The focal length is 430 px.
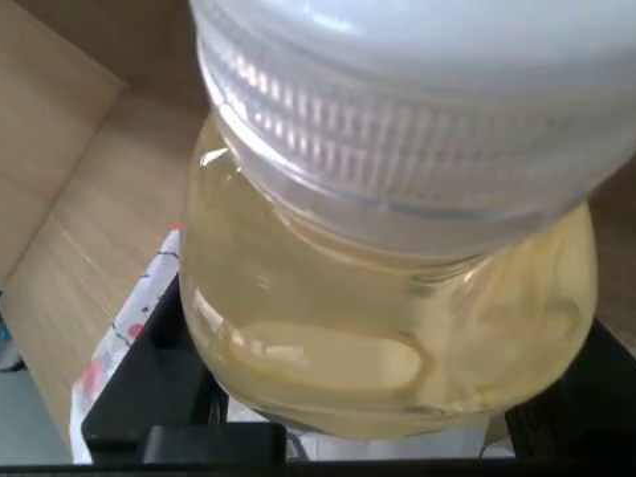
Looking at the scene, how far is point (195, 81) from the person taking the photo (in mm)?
483

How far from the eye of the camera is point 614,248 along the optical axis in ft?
0.682

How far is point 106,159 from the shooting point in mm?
527

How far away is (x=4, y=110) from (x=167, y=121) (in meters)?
0.196

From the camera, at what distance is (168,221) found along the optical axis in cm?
40.9

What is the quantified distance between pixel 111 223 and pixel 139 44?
9.48 inches

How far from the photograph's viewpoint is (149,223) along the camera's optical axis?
0.426 metres

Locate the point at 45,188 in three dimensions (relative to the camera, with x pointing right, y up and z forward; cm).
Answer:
(-35.0, 6.4, 55.2)

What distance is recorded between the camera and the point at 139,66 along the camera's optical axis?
554 millimetres

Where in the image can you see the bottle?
(387, 305)

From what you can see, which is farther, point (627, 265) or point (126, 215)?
point (126, 215)

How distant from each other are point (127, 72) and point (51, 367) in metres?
0.361

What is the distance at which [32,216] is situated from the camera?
0.554 metres

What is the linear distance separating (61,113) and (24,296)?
0.228m

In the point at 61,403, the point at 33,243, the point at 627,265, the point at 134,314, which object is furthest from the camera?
the point at 33,243

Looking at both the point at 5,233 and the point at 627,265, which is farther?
the point at 5,233

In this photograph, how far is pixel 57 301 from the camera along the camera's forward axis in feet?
1.533

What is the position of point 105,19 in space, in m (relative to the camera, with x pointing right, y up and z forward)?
(-0.251, 0.259, 0.507)
